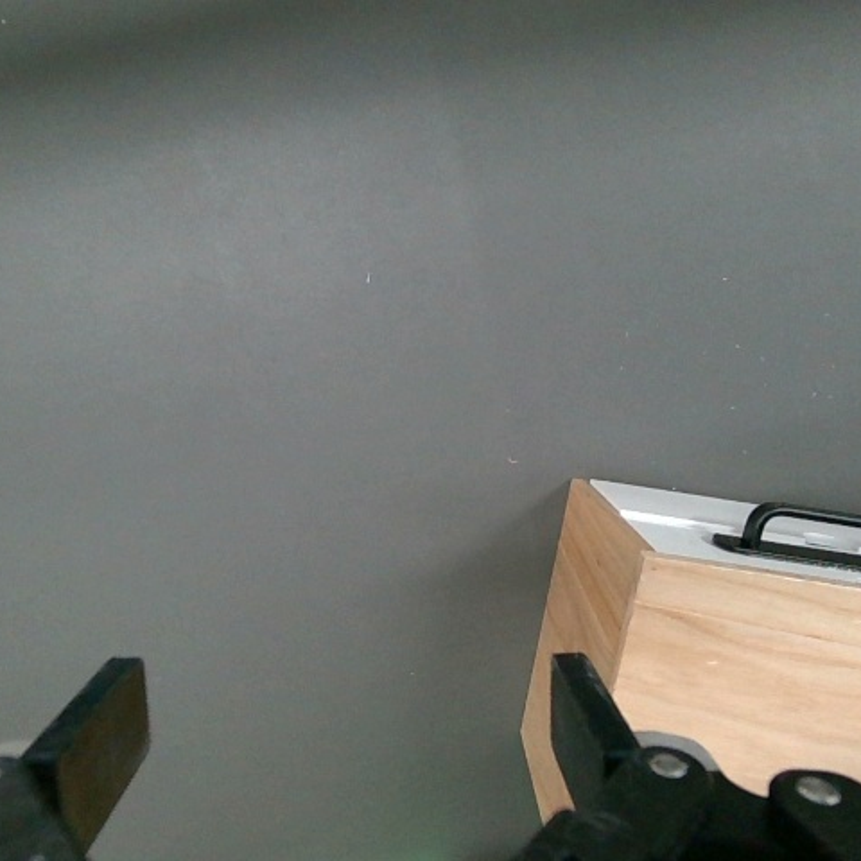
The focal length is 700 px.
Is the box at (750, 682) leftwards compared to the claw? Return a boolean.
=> False
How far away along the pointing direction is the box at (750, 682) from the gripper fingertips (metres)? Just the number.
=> 0.255
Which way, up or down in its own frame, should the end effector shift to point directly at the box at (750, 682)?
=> down
